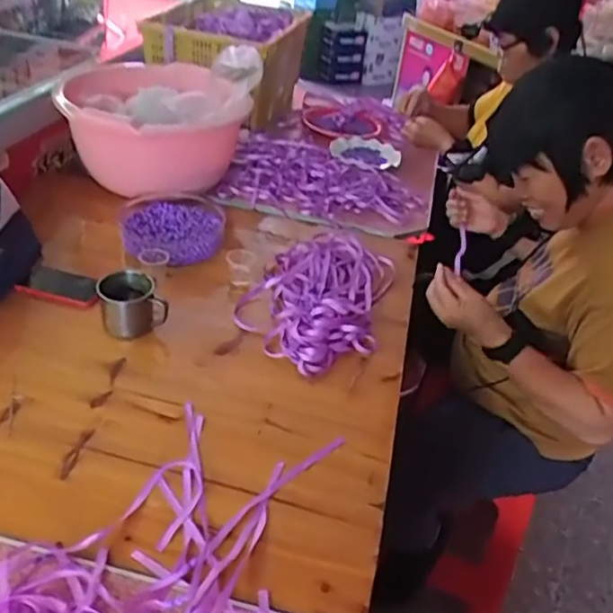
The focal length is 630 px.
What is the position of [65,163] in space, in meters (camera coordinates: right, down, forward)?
(-0.559, -0.332, 1.457)

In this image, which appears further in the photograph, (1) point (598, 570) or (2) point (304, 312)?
(1) point (598, 570)

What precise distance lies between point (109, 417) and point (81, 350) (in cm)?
15.4

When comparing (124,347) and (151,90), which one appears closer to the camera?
(124,347)

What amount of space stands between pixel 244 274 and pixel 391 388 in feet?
1.176

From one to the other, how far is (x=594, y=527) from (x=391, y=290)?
937 mm

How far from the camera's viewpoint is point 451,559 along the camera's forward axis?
1.315 metres

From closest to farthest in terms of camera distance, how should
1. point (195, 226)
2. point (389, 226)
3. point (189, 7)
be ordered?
point (195, 226)
point (389, 226)
point (189, 7)

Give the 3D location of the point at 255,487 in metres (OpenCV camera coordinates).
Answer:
(-0.063, 0.223, 0.776)

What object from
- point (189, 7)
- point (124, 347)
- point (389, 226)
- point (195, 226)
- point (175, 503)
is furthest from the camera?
point (189, 7)

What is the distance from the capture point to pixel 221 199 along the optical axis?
4.606 ft

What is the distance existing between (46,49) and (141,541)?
6.142 feet

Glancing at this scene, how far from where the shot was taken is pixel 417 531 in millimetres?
1263

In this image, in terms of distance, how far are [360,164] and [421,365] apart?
597mm

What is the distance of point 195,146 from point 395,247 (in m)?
0.437

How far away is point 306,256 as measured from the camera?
1.162 meters

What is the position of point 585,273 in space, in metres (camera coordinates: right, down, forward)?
(0.405, -0.048, 0.912)

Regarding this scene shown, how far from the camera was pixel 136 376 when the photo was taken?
906mm

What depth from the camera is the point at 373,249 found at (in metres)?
1.249

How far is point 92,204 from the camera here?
4.459 ft

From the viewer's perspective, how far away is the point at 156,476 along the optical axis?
766 millimetres

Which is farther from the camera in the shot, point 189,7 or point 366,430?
point 189,7

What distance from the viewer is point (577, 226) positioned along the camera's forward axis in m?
0.934
